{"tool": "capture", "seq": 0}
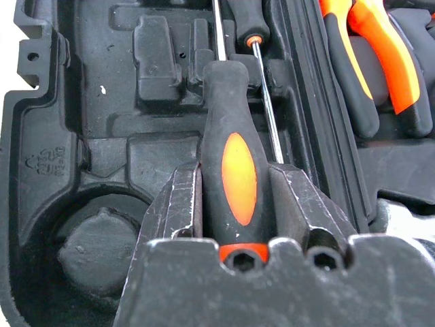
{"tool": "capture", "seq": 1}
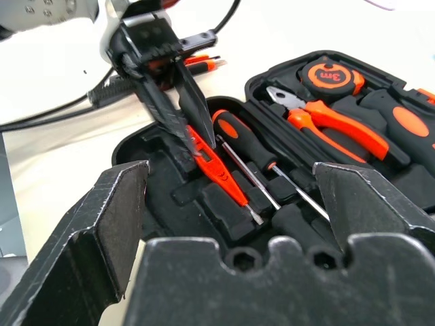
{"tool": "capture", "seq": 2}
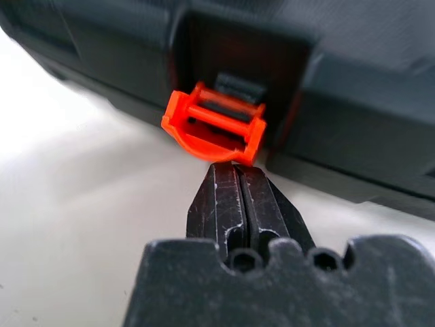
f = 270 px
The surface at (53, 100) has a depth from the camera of 13 centimetres.
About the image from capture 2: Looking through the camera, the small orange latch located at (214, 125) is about 8 centimetres away.
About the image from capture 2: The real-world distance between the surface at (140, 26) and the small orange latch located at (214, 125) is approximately 3 centimetres.
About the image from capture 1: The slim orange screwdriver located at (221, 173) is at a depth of 23 centimetres.
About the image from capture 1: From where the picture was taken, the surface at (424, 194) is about 19 centimetres away.
